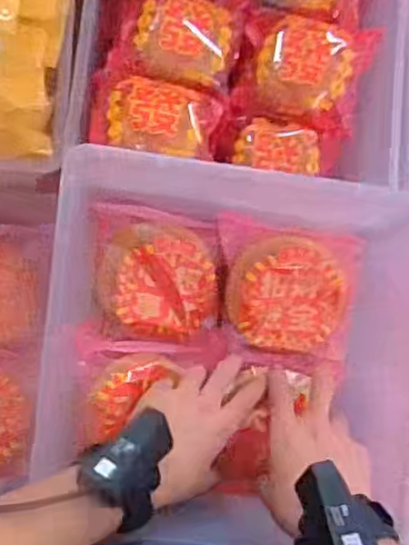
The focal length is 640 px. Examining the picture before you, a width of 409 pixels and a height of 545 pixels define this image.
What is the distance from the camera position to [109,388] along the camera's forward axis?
53.9cm

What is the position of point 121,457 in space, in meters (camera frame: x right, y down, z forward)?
(-0.053, 0.119, 0.397)

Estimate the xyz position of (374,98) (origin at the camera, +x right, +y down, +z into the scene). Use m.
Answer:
(0.158, -0.162, 0.640)

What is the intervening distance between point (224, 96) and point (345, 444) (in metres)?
0.321

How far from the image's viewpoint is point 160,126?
1.752ft

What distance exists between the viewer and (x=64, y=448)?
0.492 m

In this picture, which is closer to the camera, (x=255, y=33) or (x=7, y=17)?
(x=7, y=17)

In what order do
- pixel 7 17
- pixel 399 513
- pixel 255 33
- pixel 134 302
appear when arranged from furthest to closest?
pixel 255 33
pixel 134 302
pixel 399 513
pixel 7 17

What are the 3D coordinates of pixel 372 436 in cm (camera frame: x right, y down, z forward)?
(13.7, 13.6, 53.0)

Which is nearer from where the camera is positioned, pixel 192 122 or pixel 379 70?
pixel 192 122

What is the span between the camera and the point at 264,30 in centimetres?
61.5

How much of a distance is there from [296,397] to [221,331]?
92mm

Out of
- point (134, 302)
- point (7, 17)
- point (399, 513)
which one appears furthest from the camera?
point (134, 302)

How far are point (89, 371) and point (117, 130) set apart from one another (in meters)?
0.209

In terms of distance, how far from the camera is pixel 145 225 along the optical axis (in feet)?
1.811

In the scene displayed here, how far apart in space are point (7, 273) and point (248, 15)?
340 millimetres

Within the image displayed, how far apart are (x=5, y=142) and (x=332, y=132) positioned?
29.9cm

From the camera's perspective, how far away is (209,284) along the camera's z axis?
1.921ft

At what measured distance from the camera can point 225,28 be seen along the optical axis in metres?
0.592

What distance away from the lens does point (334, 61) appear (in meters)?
0.607

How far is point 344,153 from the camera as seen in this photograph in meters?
0.634

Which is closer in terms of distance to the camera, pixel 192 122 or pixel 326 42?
pixel 192 122

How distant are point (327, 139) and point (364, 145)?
3.5cm
